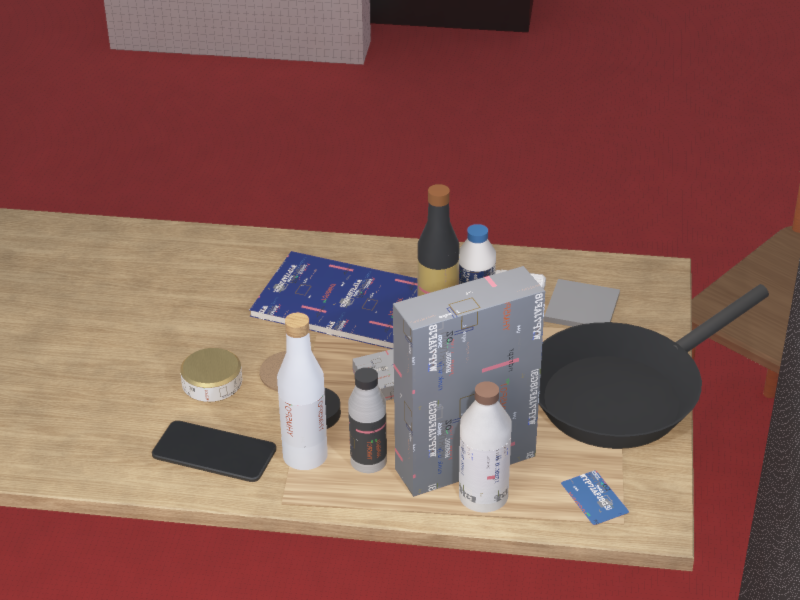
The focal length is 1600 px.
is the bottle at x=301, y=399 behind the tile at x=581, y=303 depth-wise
no
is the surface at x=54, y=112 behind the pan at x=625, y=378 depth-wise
yes
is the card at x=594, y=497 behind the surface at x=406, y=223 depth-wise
no
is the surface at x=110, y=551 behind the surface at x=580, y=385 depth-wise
yes
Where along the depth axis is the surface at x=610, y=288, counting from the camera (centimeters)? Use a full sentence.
Judging by eye, the surface at x=610, y=288 is 241 cm from the camera.
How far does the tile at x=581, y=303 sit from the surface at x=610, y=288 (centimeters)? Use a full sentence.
The real-world distance between the surface at x=610, y=288 and the tile at x=581, y=303 is approximately 6 cm.
